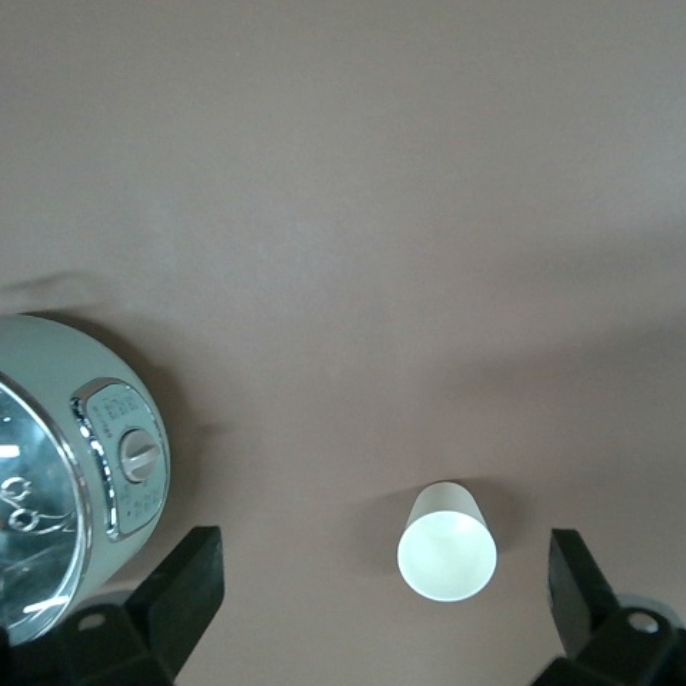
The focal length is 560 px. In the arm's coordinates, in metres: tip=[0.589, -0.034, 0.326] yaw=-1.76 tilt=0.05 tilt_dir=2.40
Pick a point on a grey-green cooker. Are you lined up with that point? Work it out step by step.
Grey-green cooker: at (45, 473)
Where the gripper would land: (418, 372)
Gap right in the picture ≈ -0.288 m
Gap up in the picture ≈ -0.062 m
Picture right, in the arm's axes = (cos(yaw), sin(yaw)) = (cos(-1.76), sin(-1.76)) = (-0.188, -0.982)
Picture up, in the arm's axes = (-sin(yaw), cos(yaw)) = (0.982, -0.188)
Move = gap right · picture right + gap up · picture up = -0.288 · (-0.188, -0.982) + (-0.062) · (0.982, -0.188) = (-0.007, 0.294) m
New position = tip + move = (0.589, -0.034) + (-0.007, 0.294) = (0.582, 0.260) m
Distance to move = √((-0.007)² + 0.294²) = 0.294 m
Lined up (within 0.02 m)? 0.294 ≥ 0.02, so no
